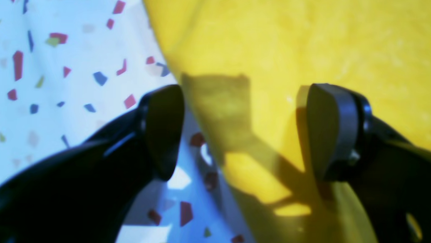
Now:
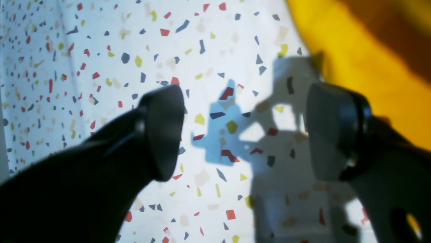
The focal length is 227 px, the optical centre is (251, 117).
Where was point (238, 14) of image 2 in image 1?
[32, 107]
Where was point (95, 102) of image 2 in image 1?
out of view
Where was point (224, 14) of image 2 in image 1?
[11, 108]
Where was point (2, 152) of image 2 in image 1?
out of view
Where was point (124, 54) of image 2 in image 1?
out of view
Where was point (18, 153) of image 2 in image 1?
out of view
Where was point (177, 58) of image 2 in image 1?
out of view
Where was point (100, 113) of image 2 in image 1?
out of view
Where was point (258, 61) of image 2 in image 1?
hidden
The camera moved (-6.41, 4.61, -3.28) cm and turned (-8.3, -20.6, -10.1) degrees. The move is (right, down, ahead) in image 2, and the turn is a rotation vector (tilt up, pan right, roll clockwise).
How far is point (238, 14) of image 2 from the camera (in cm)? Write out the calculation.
Match in image 1: (32, 107)
Lens distortion: small
With the camera's turn undone = (32, 107) rotated by (8.3, 20.6, 10.1) degrees = (156, 55)
Disparity in x = 156 - 238 = -82 px
Pixels from centre = 156 - 251 = -95 px
Depth = (focal length · move right - pixels from centre · move ahead) / disparity = (227 · (-6.41) - (-95) · (-3.28)) / (-82) = (-1455.07 - 311.6) / (-82) = -1766.67 / (-82) = 21.5 cm
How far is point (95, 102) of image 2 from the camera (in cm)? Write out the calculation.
Match in image 1: out of view, so can't triangulate
Depth ≈ 29.6 cm
